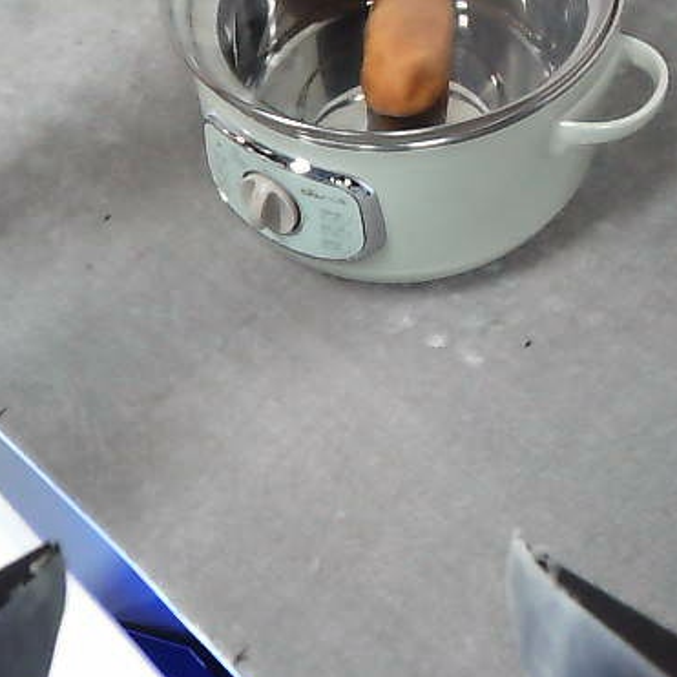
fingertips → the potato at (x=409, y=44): 16 in
